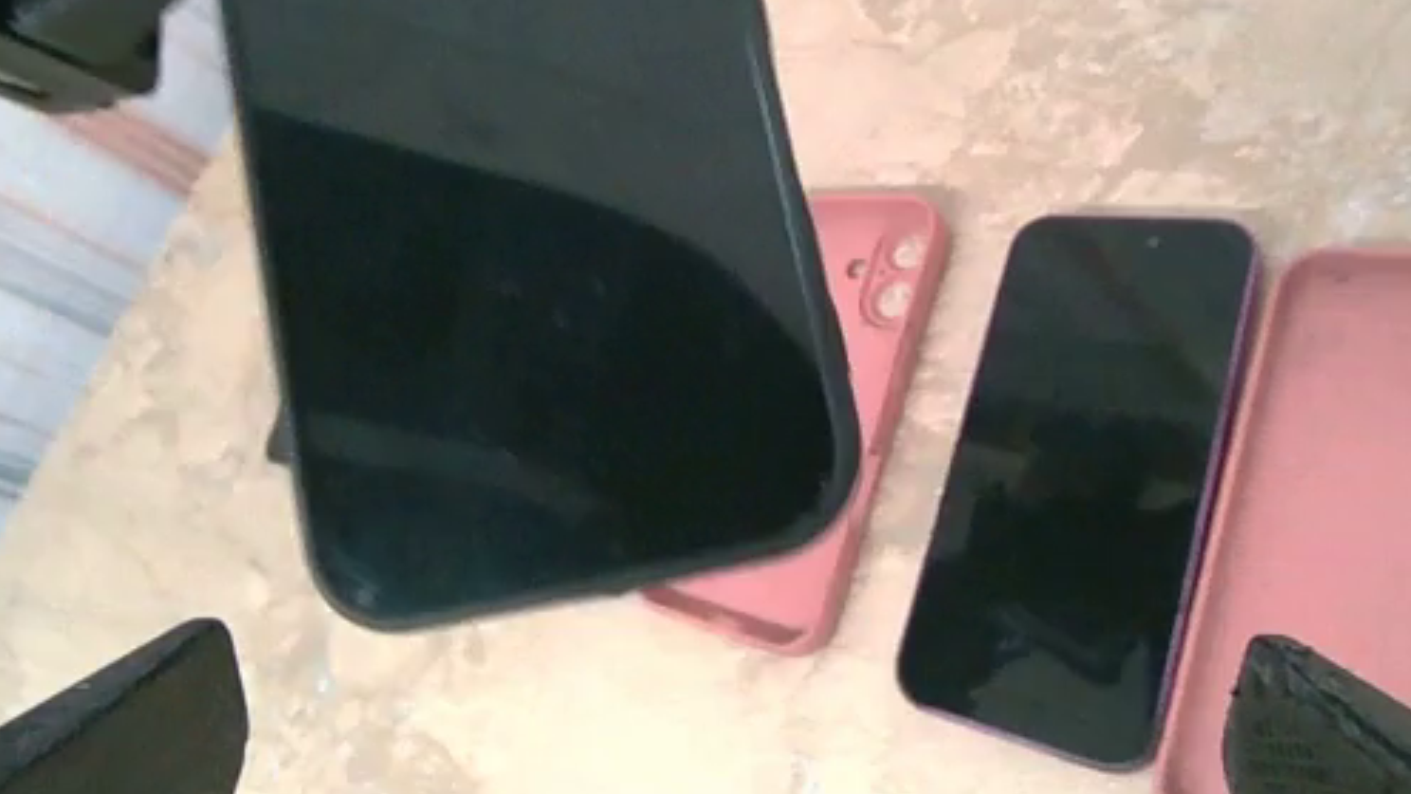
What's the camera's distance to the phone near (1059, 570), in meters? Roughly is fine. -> ~0.29 m
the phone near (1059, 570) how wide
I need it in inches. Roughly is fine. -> ~3 in
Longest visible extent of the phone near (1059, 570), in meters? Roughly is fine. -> ~0.15 m
